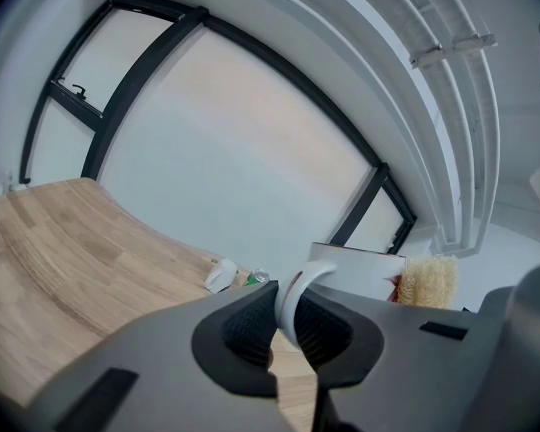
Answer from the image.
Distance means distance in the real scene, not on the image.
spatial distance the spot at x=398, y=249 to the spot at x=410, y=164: 0.988 m
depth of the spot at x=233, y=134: 0.757 m
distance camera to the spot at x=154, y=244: 0.427 m
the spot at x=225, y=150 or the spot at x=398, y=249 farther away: the spot at x=398, y=249
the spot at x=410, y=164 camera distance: 0.761 m
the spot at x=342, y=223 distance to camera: 1.063 m
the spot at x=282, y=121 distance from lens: 0.794 m
